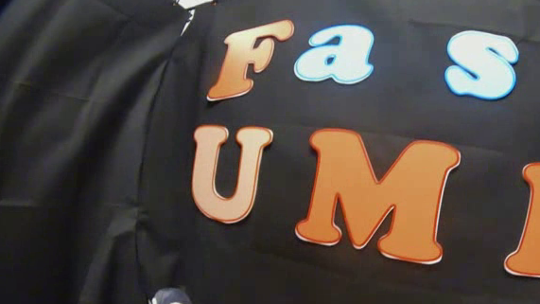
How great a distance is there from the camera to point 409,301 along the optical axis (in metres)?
0.58

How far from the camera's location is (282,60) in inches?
38.49

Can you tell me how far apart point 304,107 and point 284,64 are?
0.21 m

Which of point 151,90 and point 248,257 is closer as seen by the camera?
point 248,257

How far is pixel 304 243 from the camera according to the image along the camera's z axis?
762 mm

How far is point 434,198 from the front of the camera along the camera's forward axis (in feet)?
2.01

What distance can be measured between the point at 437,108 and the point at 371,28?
14.56 inches

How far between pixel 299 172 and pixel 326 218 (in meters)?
0.16

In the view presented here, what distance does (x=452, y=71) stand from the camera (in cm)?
67.3

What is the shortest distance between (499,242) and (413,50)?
615mm

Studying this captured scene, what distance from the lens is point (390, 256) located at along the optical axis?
634 millimetres

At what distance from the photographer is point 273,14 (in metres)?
1.10

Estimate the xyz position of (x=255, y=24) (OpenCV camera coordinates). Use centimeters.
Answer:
(-10.0, -56.5, 112.8)

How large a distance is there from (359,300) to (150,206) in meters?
0.85

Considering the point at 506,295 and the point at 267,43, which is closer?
the point at 506,295

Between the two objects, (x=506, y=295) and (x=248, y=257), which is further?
(x=248, y=257)

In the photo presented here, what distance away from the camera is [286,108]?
901 mm

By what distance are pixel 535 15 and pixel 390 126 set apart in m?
0.62

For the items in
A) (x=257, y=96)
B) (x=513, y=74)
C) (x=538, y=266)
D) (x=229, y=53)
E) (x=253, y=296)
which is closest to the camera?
(x=538, y=266)

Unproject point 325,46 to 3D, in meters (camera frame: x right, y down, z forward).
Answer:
(0.142, -0.371, 0.900)

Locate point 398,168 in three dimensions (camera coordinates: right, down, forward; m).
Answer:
(0.296, 0.039, 0.675)

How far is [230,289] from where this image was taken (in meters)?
0.87

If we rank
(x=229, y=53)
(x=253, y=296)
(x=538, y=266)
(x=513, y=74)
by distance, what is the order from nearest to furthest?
1. (x=538, y=266)
2. (x=513, y=74)
3. (x=253, y=296)
4. (x=229, y=53)
